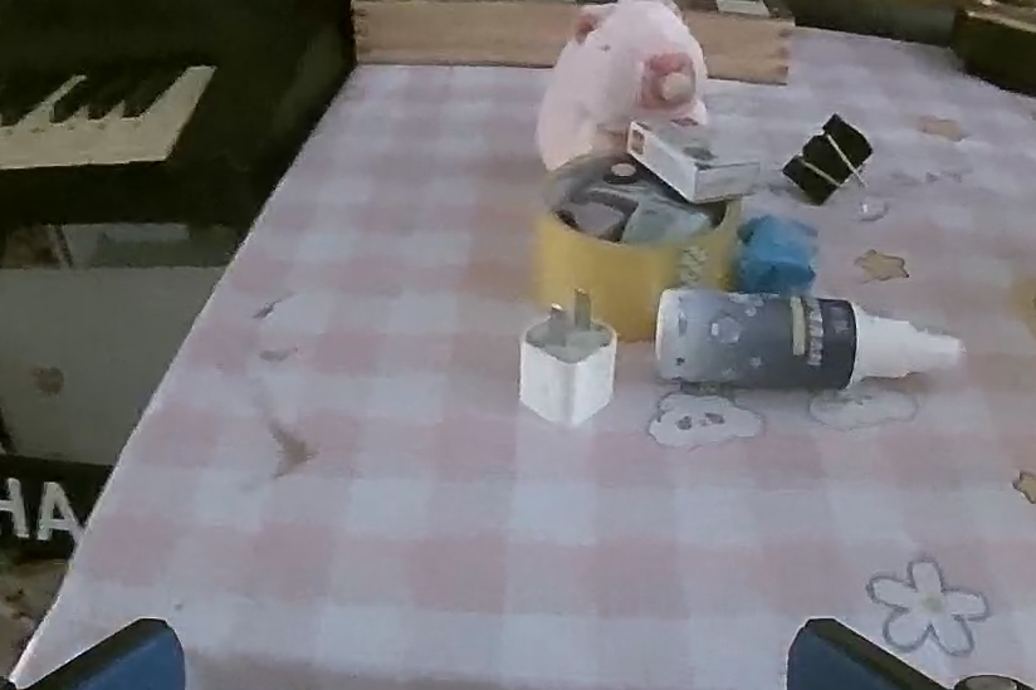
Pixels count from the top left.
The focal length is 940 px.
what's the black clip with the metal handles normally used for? holding papers together
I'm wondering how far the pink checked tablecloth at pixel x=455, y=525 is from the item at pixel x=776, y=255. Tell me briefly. I get 17.7 cm.
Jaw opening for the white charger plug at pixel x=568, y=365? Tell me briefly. The white charger plug at pixel x=568, y=365: about 4.0 cm.
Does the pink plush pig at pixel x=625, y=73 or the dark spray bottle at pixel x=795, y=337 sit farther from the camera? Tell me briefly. I think the pink plush pig.
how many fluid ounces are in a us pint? there are 16 fluid ounces in a us pint.
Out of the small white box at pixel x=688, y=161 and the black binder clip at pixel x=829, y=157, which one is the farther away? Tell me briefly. Probably the black binder clip.
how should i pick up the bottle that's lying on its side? grip it gently around the middle
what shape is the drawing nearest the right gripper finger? it's shaped like a flower with rounded petals.
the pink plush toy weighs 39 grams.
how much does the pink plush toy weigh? the pink plush toy weighs 39 grams.
